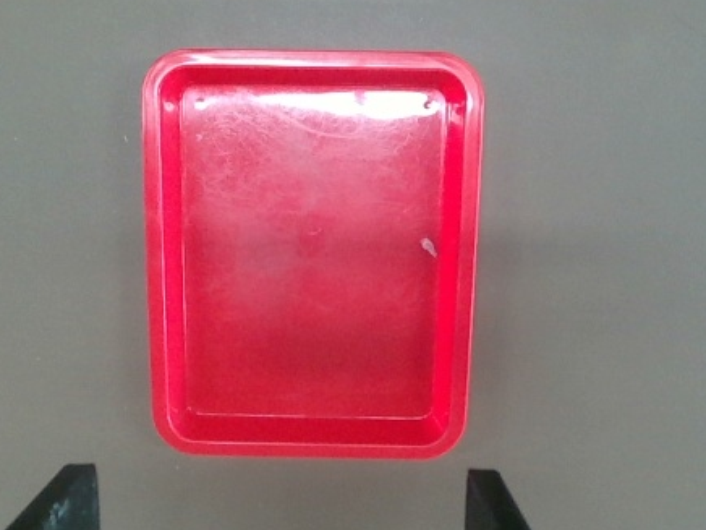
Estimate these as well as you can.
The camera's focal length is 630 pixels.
The distance between the lens and the tray is 53.3 cm.
The true width of the tray is 26.7 cm.
